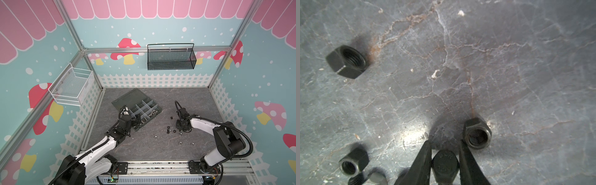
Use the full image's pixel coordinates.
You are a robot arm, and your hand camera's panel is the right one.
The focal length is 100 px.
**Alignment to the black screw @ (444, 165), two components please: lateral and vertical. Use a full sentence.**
Pointing the fingers straight at the black screw @ (444, 165) calls for a shift of 0.1 cm to the right and 0.6 cm down.

